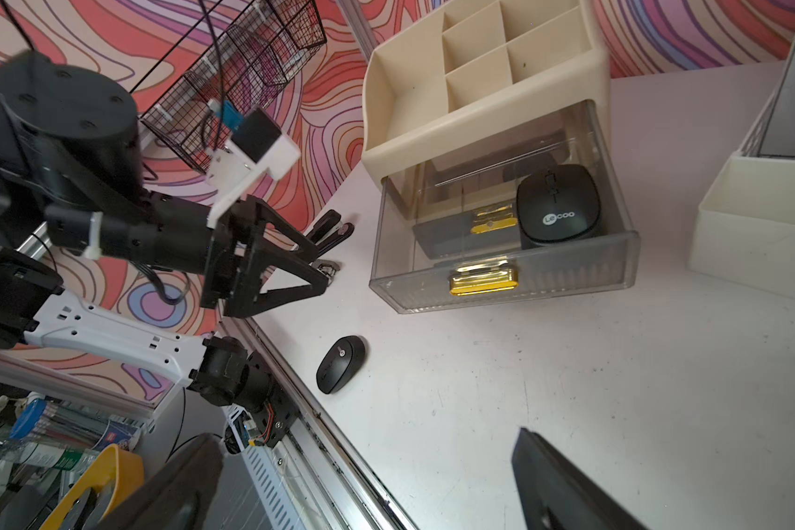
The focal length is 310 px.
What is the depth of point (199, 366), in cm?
47.2
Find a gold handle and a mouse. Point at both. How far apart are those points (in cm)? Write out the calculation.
Gold handle: pixel (490, 280), depth ≈ 24.7 cm
Mouse: pixel (344, 360), depth ≈ 49.4 cm
Offset across the image ≈ 18.4 cm
Depth offset = 49.4 − 24.7 = 24.7 cm
Total distance = √(offset across the image² + depth offset²) = √(18.4² + 24.7²) = 30.8 cm
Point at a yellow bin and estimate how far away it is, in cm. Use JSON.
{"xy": [116, 465], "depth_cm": 59.1}
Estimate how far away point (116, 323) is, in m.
0.428
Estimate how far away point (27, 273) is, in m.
0.376
